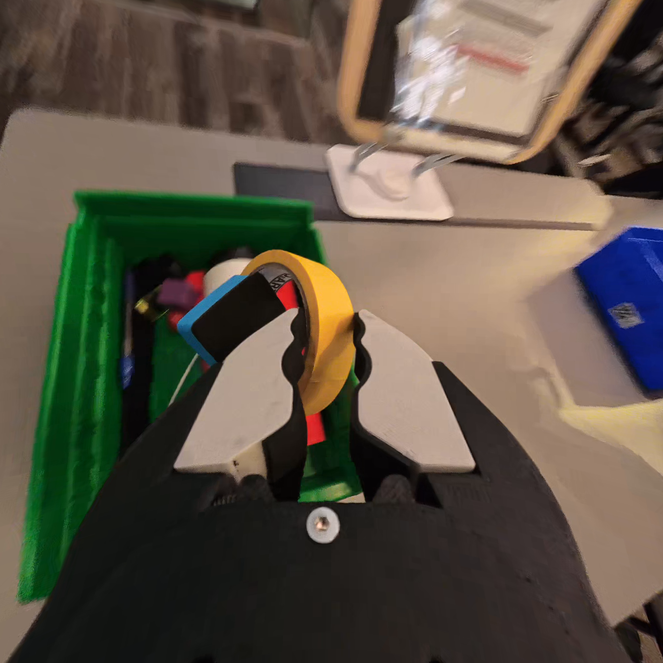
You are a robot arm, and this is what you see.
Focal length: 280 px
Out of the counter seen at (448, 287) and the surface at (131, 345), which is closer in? The surface at (131, 345).
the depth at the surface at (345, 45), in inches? 11.1 in.
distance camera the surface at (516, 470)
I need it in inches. 2.5 in.
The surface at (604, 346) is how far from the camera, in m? 0.503 m.
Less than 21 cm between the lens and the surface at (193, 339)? Yes.
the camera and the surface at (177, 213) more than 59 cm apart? No.
